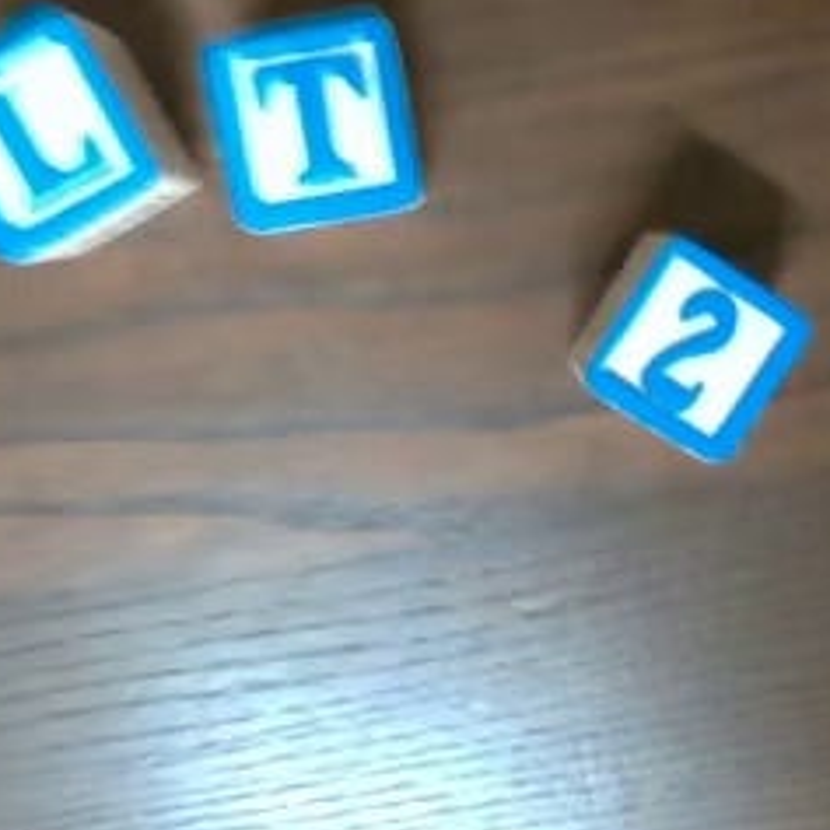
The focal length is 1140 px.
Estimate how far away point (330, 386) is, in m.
0.222
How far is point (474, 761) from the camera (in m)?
0.245
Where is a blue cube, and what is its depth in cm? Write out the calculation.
Position in the image: (306, 75)
Edge pixels: (295, 23), (332, 222)
Apparent size = sqrt((332 - 295)^2 + (222 - 23)^2) = 202 px
Real size ≈ 3.1 cm
Depth = focal length * real size / apparent size = 1140 * 3.1 / 202 = 17.5 cm
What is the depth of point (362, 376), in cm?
22.2
